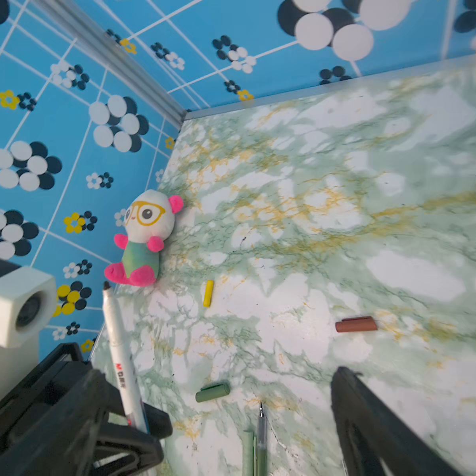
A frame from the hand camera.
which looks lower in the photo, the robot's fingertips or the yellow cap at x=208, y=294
the robot's fingertips
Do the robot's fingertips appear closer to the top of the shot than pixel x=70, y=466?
yes
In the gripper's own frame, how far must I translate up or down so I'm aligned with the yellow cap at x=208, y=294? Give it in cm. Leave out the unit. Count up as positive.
-20.0
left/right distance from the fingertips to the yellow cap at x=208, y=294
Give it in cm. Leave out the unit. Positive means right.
-0.9
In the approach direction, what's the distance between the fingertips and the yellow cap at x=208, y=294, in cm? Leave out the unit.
29.0
